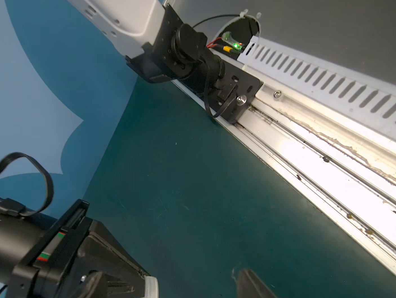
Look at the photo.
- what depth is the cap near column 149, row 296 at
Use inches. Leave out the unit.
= 5.7
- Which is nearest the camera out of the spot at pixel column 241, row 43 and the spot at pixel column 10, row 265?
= spot at pixel column 10, row 265
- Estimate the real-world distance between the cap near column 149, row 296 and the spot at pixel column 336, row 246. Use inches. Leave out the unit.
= 7.9
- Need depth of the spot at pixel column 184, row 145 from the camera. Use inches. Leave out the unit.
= 15.0
